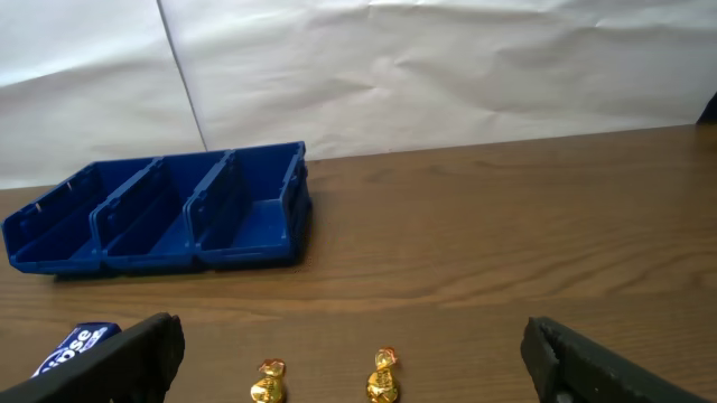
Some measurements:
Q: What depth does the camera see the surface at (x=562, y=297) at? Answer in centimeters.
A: It's roughly 31.5 centimeters from the lens.
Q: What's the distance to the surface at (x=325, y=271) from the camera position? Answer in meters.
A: 0.377 meters or so.
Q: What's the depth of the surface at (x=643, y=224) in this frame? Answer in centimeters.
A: 38.6 centimeters.
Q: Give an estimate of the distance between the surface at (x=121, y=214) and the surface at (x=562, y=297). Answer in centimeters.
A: Best guess: 44.9 centimeters.
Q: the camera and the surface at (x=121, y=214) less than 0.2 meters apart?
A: no
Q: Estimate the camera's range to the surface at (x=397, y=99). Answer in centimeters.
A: Estimated at 56.8 centimeters.
